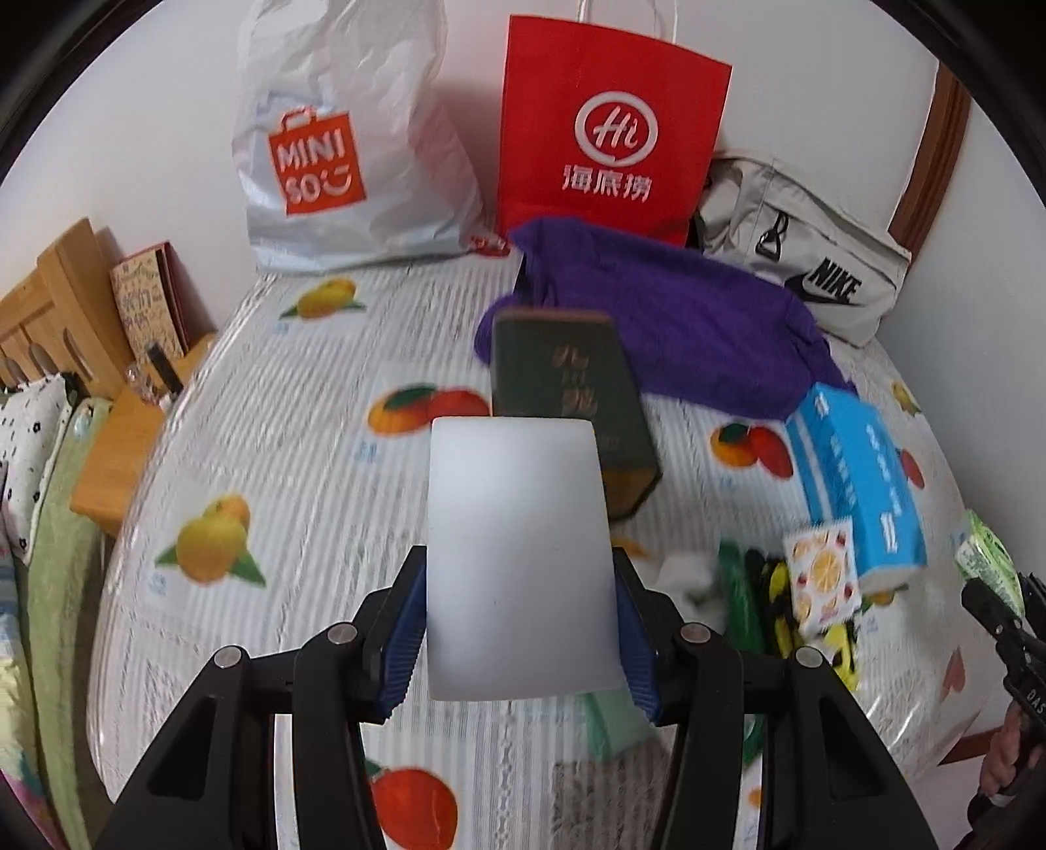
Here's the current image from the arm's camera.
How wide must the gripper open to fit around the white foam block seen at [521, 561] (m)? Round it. I'd say 0.05 meters.
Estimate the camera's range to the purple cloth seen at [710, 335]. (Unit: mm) That's 345 millimeters.
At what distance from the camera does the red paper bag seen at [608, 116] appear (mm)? Roughly 283 millimeters from the viewpoint.
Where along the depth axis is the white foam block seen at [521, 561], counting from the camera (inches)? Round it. The camera is 4 inches from the white foam block seen at [521, 561].
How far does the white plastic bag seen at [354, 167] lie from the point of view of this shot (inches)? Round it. That's 10 inches.
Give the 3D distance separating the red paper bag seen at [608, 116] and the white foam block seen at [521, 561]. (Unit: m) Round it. Straight line: 0.41 meters.
